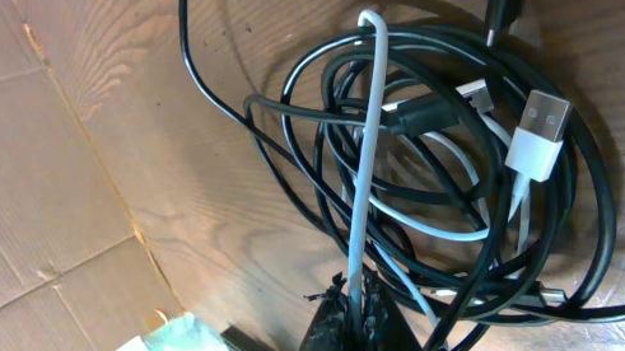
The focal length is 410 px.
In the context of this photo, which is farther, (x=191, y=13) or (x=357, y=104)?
(x=191, y=13)

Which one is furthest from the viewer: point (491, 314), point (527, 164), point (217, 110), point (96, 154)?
point (96, 154)

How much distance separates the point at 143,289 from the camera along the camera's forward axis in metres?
0.915

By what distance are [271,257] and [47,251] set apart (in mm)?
644

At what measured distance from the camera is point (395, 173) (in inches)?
7.73

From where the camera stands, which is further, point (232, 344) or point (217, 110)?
point (232, 344)

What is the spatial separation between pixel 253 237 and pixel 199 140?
0.333ft

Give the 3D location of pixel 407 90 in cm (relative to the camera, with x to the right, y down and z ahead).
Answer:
(3.9, -3.4, 16.5)

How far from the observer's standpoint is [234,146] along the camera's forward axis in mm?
328

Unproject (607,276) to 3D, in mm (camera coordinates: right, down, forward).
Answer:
(102, 35, 135)

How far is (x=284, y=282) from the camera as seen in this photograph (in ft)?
1.258

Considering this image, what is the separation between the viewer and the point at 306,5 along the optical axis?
0.192 metres

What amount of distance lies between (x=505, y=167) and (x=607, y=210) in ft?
0.104

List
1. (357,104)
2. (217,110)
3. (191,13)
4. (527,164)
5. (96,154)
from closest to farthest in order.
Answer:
(527,164)
(357,104)
(191,13)
(217,110)
(96,154)

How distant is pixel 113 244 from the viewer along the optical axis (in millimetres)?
883

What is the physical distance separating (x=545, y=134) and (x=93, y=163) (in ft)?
2.959

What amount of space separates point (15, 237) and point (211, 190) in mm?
584

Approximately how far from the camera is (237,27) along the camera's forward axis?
0.247m

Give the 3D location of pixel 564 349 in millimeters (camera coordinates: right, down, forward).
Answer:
(105, 73, 164)

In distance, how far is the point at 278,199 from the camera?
31.1 centimetres

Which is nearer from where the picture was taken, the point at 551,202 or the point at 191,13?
the point at 551,202

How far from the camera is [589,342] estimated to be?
0.153m

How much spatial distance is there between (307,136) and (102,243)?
77.6 centimetres
